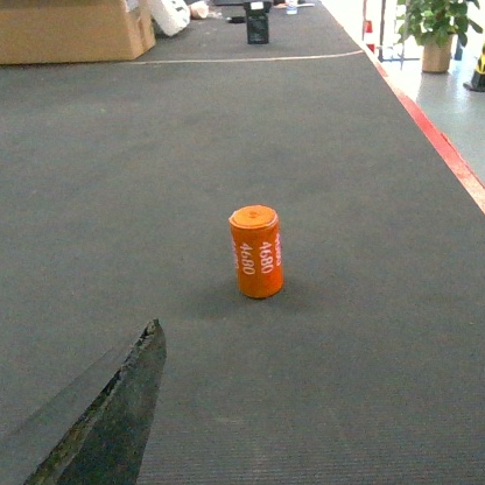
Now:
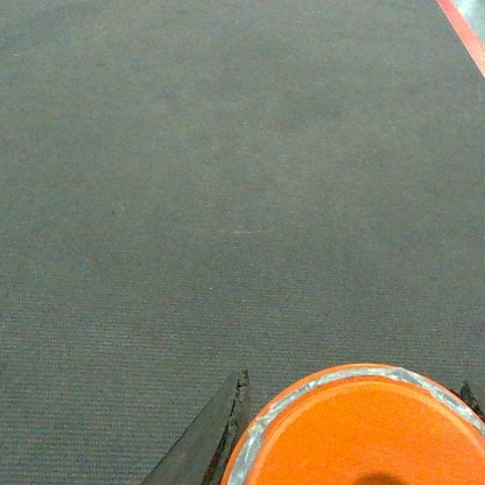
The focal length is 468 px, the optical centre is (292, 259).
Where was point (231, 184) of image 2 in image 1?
hidden
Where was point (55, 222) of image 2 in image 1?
[147, 267]
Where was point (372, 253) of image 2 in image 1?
[352, 264]
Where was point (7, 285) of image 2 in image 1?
[123, 300]
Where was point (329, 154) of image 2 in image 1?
[322, 212]
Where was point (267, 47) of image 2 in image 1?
[276, 153]
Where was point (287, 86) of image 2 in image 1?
[291, 176]
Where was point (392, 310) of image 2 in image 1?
[365, 293]
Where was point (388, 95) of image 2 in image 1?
[365, 172]
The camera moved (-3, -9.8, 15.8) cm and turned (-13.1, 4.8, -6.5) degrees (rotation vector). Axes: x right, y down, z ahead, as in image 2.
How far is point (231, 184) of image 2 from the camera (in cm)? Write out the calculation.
In image 1: hidden, so can't triangulate
Depth by eye ≈ 36.7 cm
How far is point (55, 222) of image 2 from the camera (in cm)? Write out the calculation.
In image 1: (147, 267)
Lens distortion: small
Without the rotation = (147, 267) rotated by (13.1, -4.8, 6.5) degrees = (104, 137)
Parallax in y = 137 - 222 = -85 px
Pixels from centre = 137 - 259 = -122 px
Depth = (focal length × move down - pixels from centre × move ahead) / parallax = (468 × (-9.8) - (-122) × 15.8) / (-85) = (-4586.4 - (-1927.6)) / (-85) = -2658.8 / (-85) = 31.3 cm
